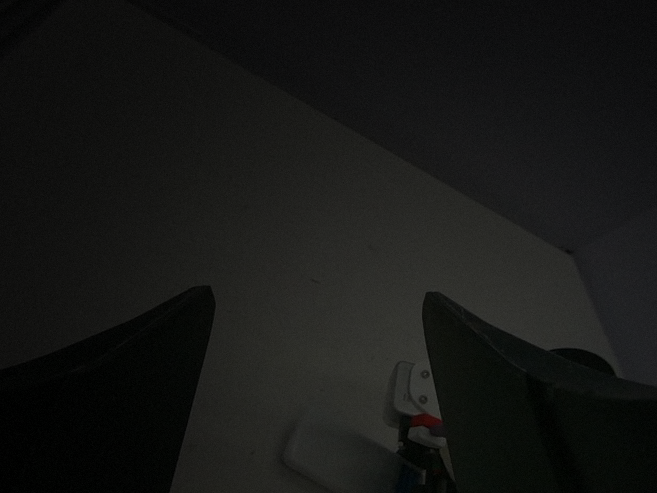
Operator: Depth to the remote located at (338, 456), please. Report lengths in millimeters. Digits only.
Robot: 394
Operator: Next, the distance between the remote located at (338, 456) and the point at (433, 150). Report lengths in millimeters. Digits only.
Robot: 622
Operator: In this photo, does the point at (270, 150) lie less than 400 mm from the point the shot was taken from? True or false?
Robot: False
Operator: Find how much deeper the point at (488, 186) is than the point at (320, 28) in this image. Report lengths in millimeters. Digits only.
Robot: 235
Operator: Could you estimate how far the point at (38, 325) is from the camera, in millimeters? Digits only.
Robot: 323
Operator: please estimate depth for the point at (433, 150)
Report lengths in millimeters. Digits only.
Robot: 834
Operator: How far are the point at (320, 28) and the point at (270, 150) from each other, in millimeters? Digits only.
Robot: 231
